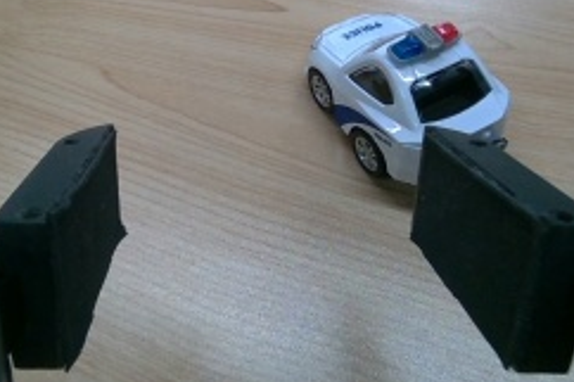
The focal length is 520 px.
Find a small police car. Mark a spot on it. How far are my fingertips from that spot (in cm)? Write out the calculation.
Where the fingertips would meet: pixel (262, 162), depth ≈ 11.2 cm
Small police car: pixel (406, 91), depth ≈ 13.8 cm
Forward = object depth − fingertip depth = 13.8 − 11.2 = 2.6 cm
Right of the fingertips ≈ 4.1 cm
Down from the fingertips ≈ -1.7 cm
Distance = √(forward² + right² + down²) = √(2.6² + 4.1² + (-1.7)²) = 5.1 cm
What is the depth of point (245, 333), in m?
0.138
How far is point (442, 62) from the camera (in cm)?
14.0
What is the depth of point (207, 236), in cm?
15.4
